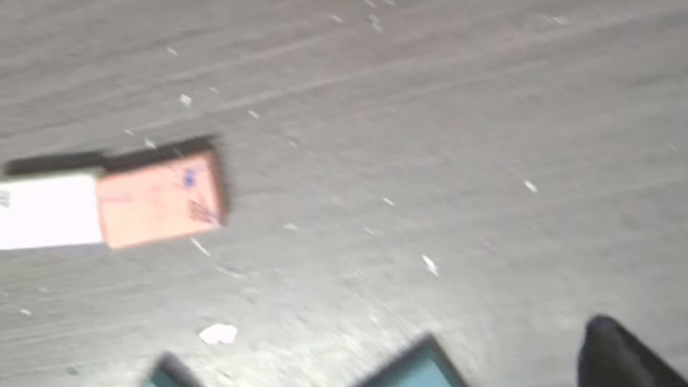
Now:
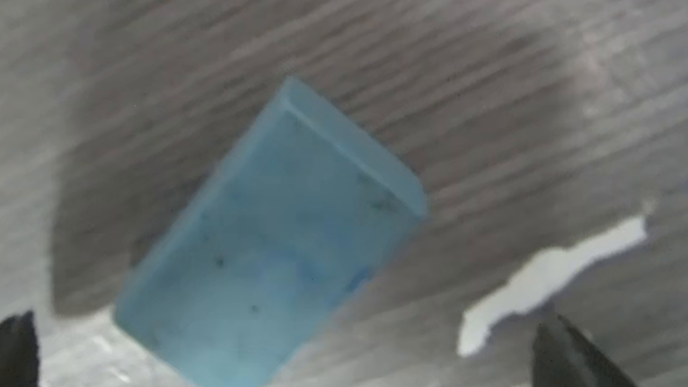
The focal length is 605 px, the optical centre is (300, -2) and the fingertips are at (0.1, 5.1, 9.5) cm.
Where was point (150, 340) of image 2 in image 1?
out of view
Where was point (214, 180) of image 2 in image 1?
[394, 385]
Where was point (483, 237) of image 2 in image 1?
out of view
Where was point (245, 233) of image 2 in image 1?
out of view
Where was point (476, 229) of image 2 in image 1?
out of view
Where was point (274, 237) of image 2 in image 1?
out of view
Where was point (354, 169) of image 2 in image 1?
out of view
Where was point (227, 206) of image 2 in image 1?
out of view
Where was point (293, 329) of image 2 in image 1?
out of view
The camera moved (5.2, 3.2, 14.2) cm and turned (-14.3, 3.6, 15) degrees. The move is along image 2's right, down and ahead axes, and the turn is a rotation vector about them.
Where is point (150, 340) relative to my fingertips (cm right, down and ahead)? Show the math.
Same point in image 1: out of view, so can't triangulate
Depth: about 9.0 cm
Right of the camera: about -2.2 cm
Down from the camera: about 4.7 cm
Offset = (right, down, depth) - fingertips = (-2.2, 4.7, 9.0) - (0.1, 5.1, 9.5) = (-2.3, -0.4, -0.5) cm
Between the fingers? maybe
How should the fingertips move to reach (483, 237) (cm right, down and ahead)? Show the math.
Same point in image 1: out of view, so can't triangulate
Depth: about 8.9 cm
Right of the camera: about 2.7 cm
Down from the camera: about 3.3 cm
Offset = (right, down, depth) - fingertips = (2.7, 3.3, 8.9) - (0.1, 5.1, 9.5) = (2.6, -1.8, -0.6) cm
Between the fingers? no
